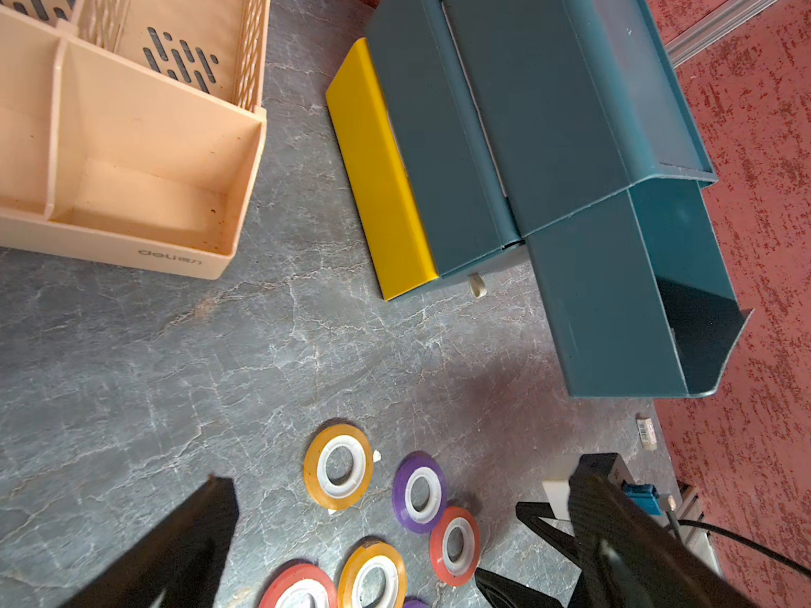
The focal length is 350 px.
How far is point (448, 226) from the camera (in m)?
0.25
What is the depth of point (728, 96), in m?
0.61
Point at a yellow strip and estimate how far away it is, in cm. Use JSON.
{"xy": [378, 177], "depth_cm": 29.8}
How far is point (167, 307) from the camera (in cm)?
22.7
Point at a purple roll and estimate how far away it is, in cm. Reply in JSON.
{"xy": [420, 467], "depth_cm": 30.3}
